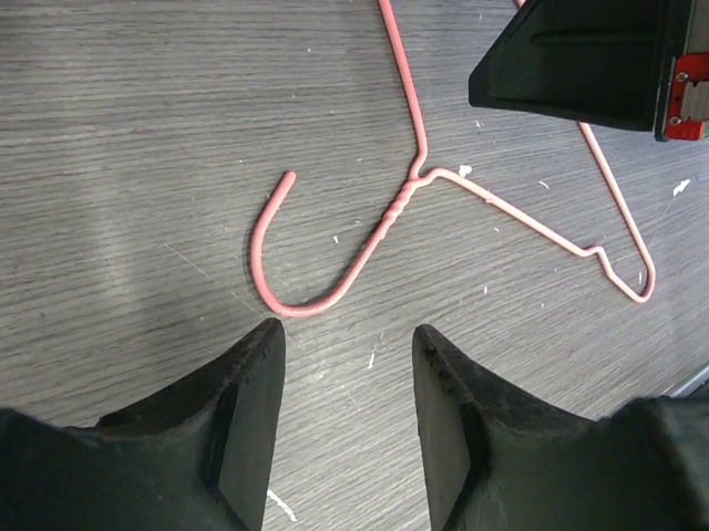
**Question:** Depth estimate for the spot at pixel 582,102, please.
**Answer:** 15.4 centimetres

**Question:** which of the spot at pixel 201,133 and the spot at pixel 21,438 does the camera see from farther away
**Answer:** The spot at pixel 201,133

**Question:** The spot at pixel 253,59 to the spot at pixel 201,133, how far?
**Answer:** 3.7 centimetres

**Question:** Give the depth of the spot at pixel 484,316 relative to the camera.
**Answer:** 25.4 centimetres

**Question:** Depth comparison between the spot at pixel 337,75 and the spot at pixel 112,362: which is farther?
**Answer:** The spot at pixel 337,75

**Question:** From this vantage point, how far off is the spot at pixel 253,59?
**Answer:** 18.3 centimetres

